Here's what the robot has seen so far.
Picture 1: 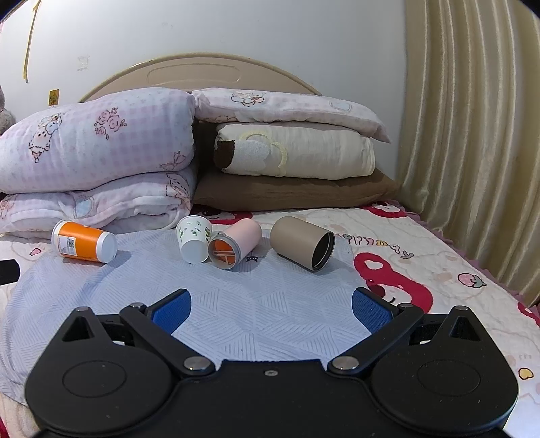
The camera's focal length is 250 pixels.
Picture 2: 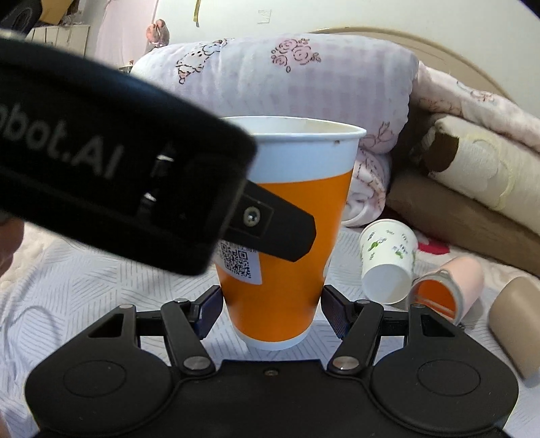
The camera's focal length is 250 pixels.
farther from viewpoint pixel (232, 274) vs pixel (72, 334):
pixel (72, 334)
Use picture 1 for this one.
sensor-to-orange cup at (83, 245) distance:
0.377 metres
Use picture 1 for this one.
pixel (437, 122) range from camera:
0.903 metres
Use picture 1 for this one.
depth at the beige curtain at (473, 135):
0.708 metres
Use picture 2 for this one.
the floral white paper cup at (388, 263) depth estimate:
0.216 metres
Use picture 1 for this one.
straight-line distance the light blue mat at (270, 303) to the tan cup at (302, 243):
0.122 metres
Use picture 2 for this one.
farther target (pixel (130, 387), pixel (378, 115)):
pixel (378, 115)
